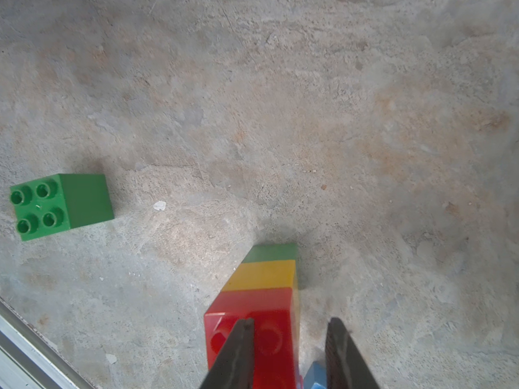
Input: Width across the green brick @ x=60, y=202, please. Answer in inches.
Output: Roughly 1.3 inches.
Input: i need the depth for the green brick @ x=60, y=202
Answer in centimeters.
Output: Close to 16.7 centimeters.
